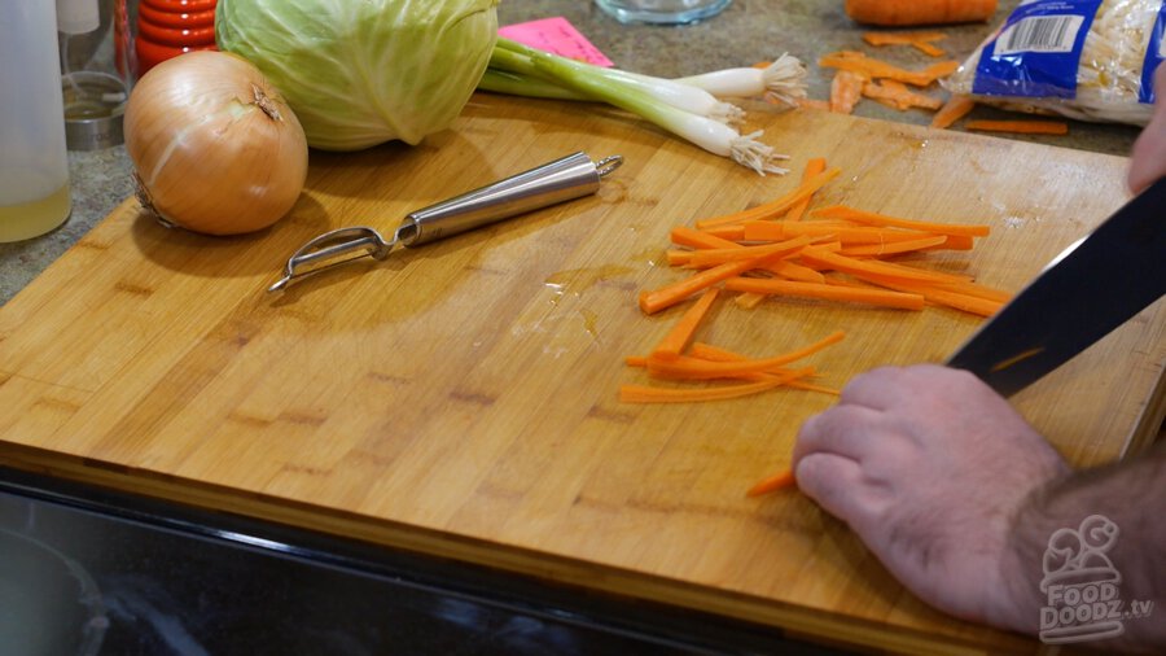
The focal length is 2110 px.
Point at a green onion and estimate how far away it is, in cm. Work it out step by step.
Pixel: (632, 99)
Edge pixels: (492, 57), (783, 156)
Size in the image = sqrt((783 - 492)^2 + (156 - 57)^2) = 307 px
True size ≈ 16.8 cm
Depth = focal length * true size / size in the image = 2110 * 16.8 / 307 = 115.5 cm
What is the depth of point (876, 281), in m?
1.017
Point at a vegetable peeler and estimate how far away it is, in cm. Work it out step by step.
Pixel: (456, 214)
Edge pixels: (267, 289), (622, 162)
Size in the image = sqrt((622 - 267)^2 + (289 - 162)^2) = 377 px
True size ≈ 18.8 cm
Depth = focal length * true size / size in the image = 2110 * 18.8 / 377 = 105.2 cm
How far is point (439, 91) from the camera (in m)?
1.084
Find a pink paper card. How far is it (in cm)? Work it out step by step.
Pixel: (556, 39)
Edge pixels: (502, 27), (613, 62)
Size in the image = sqrt((613 - 502)^2 + (62 - 27)^2) = 116 px
True size ≈ 7.2 cm
Depth = focal length * true size / size in the image = 2110 * 7.2 / 116 = 131.0 cm
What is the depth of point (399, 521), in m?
0.885
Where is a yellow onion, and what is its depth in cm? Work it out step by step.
Pixel: (214, 144)
Edge pixels: (149, 70), (279, 218)
Size in the image = sqrt((279 - 149)^2 + (218 - 70)^2) = 197 px
True size ≈ 9.4 cm
Depth = focal length * true size / size in the image = 2110 * 9.4 / 197 = 100.7 cm
